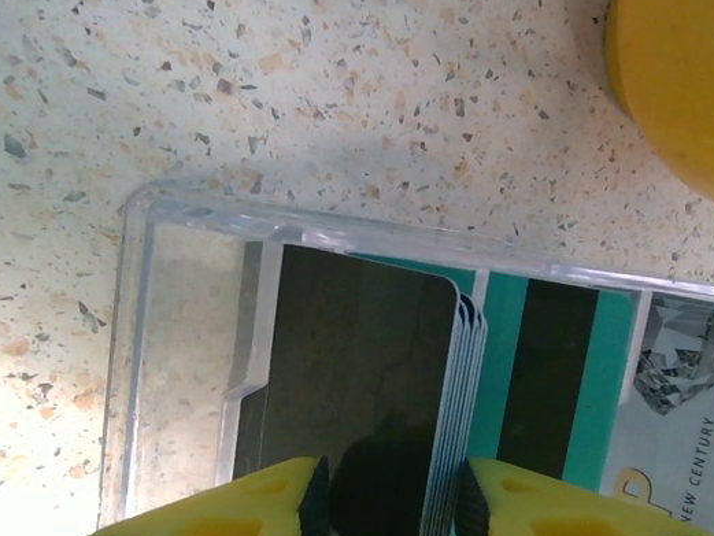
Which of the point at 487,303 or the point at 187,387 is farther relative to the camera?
the point at 187,387

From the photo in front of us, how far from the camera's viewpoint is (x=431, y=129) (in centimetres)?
13.6

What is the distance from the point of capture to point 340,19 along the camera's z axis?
12.3 centimetres

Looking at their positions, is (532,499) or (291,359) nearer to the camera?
(532,499)

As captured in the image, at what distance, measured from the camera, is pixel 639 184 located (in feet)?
0.56

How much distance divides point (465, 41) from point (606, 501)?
0.11m

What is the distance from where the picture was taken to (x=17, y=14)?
0.10m

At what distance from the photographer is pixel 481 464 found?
0.08 m

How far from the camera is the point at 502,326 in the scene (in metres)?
0.10

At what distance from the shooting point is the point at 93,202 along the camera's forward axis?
108 millimetres

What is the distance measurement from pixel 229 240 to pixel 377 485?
0.06m

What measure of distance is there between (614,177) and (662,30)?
0.06 m

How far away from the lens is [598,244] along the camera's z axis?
16.6 cm

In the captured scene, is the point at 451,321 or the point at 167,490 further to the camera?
the point at 167,490

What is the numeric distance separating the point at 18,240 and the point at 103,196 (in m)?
0.02

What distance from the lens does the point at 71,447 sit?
4.45 inches

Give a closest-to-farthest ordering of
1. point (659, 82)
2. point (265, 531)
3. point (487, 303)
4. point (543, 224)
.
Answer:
1. point (265, 531)
2. point (487, 303)
3. point (659, 82)
4. point (543, 224)

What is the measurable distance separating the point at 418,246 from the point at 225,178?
0.05 m

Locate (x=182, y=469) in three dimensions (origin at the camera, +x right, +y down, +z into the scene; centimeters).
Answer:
(-4.0, 4.6, 12.3)

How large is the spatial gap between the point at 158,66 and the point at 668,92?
0.358ft

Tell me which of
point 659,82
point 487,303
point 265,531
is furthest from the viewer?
point 659,82

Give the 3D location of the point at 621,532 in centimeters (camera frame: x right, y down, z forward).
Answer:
(3.2, 3.2, 6.2)

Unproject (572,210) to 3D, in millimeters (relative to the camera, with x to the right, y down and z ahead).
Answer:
(65, -17, 159)
